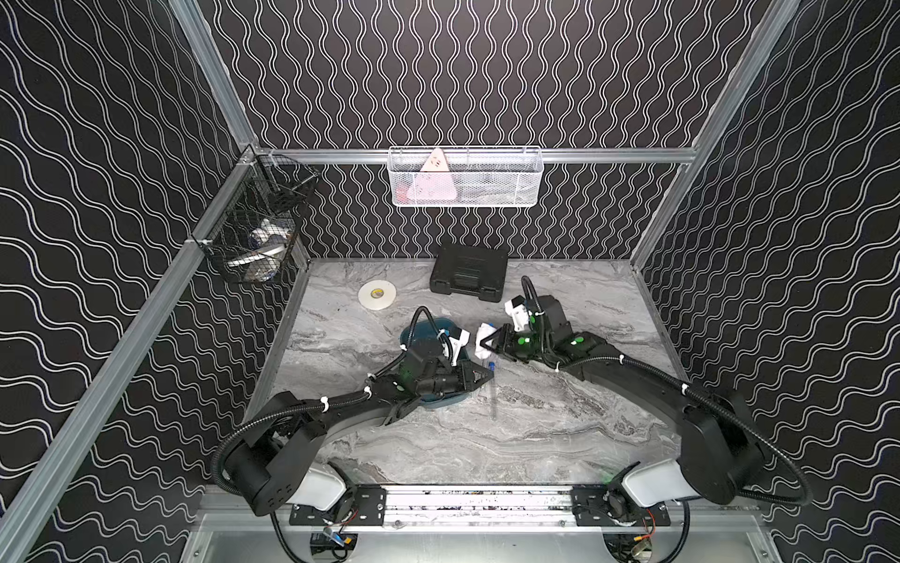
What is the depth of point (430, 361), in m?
0.66
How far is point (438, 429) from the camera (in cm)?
86.9
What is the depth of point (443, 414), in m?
0.89
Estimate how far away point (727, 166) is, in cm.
86.7
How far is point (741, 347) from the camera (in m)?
0.81
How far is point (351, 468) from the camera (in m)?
0.81
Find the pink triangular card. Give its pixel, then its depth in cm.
(435, 182), 88.0 cm
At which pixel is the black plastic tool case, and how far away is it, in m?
(481, 272), 1.131 m
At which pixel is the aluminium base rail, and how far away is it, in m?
(532, 501), 0.772 m
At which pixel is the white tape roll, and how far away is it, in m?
(376, 294), 1.136 m
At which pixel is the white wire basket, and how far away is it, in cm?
(422, 176), 91.3 cm
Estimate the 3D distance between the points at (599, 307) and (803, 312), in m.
0.49
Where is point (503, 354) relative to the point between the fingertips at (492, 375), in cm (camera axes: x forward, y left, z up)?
-6.2, -1.6, 5.7
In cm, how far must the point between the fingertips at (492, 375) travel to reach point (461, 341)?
11.1
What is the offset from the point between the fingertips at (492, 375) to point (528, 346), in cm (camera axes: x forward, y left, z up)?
-8.2, -6.4, 7.6
